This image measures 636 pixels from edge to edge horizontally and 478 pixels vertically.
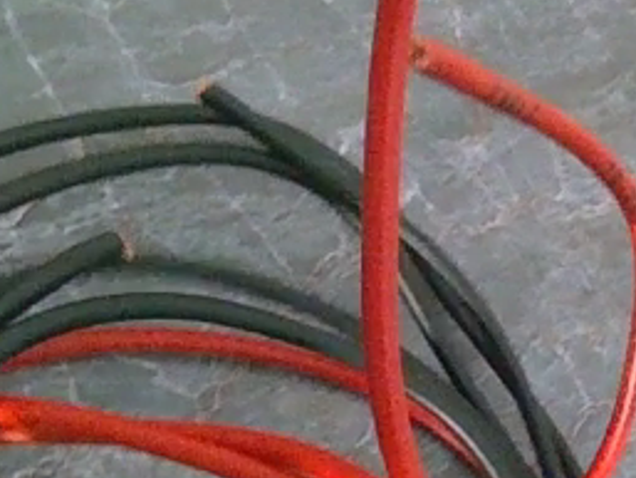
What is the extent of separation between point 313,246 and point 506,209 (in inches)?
1.74

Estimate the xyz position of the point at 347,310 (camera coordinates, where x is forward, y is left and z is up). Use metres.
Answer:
(0.158, -0.005, -0.012)

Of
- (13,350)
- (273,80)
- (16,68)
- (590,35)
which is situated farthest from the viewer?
(590,35)

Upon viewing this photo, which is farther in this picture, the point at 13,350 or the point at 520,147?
the point at 520,147

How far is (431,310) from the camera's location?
0.528ft

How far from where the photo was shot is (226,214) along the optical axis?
156 millimetres

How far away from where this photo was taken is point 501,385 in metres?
0.164

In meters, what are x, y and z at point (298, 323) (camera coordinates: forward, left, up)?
(0.149, 0.003, -0.013)

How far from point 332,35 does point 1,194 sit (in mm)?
72

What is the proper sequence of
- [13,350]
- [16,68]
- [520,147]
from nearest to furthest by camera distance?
1. [13,350]
2. [16,68]
3. [520,147]

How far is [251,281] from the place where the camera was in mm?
151

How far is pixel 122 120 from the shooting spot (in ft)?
0.496

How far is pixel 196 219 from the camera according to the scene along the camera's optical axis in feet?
0.501

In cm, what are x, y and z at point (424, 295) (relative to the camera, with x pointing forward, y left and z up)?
(16.0, -1.8, -0.9)

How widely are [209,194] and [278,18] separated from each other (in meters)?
0.040

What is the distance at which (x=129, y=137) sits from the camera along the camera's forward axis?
0.154 metres

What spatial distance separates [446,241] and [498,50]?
51 millimetres

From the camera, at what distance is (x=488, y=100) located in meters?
0.188

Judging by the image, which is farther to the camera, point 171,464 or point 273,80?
point 273,80

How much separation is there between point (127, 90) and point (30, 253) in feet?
0.106

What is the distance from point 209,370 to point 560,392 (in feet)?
0.218

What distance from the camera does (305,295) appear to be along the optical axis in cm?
15.4

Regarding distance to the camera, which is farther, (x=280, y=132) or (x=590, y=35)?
(x=590, y=35)
